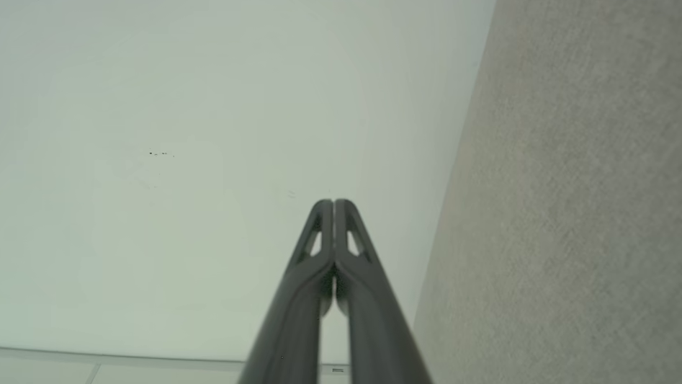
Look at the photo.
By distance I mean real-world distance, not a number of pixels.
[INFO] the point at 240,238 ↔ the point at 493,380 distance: 0.612 m.
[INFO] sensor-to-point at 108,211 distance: 0.727 m.
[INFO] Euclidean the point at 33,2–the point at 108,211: 0.402 m.
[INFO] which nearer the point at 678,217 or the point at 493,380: The point at 678,217.
